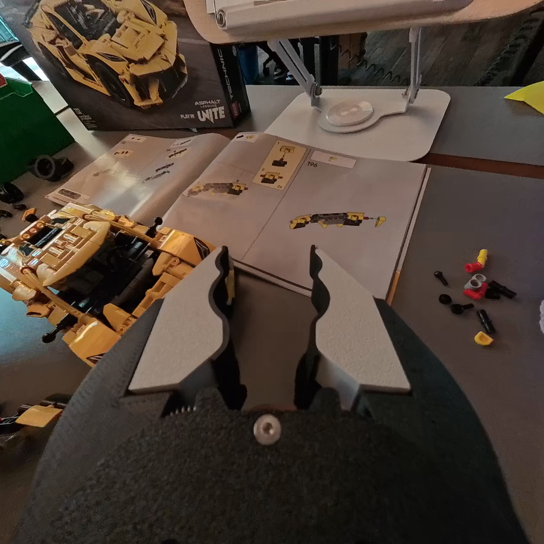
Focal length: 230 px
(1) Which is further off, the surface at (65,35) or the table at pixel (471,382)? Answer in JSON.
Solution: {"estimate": "surface at (65,35)"}
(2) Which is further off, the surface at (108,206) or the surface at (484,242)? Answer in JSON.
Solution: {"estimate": "surface at (108,206)"}
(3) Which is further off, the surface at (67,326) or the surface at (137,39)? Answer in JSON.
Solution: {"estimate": "surface at (137,39)"}
